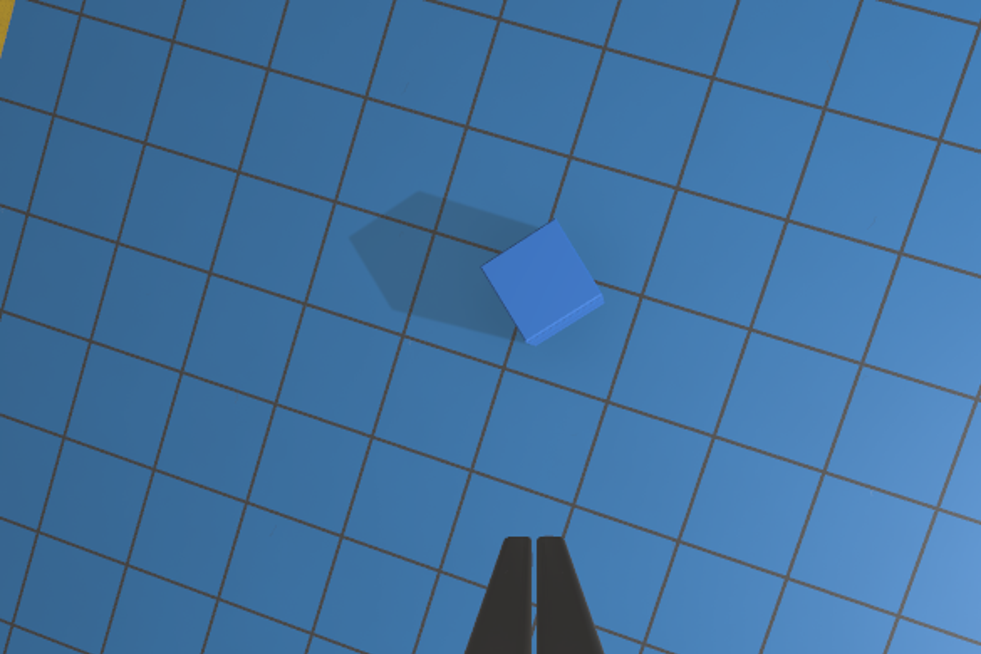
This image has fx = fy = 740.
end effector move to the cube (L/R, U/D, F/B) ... Right: 4 millimetres, then up: 1 millimetre, then forward: 202 millimetres.
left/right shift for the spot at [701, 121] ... Right: 84 millimetres.
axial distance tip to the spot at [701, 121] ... 264 millimetres.
